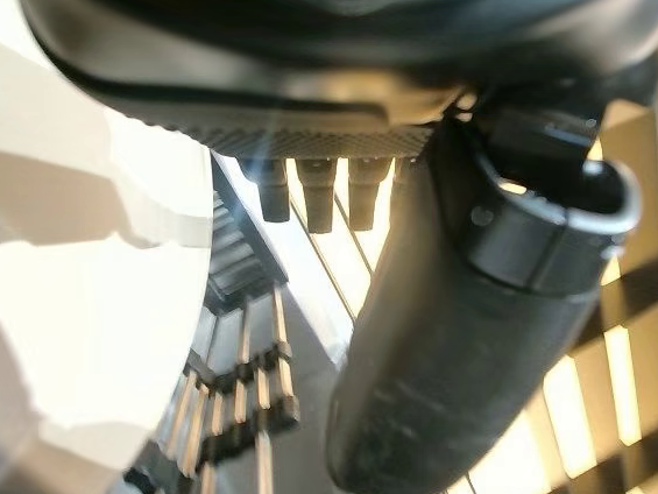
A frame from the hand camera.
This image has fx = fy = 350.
| 3D dist the point at (437, 316) to the point at (175, 83) | 0.055 metres |
| the point at (111, 247) camera depth | 0.169 metres |
| camera depth of the point at (175, 83) | 0.054 metres |
| which nearer the point at (58, 416) vs the point at (437, 316) | the point at (437, 316) |
| nearer item, the point at (20, 219) vs the point at (632, 46) | the point at (632, 46) |
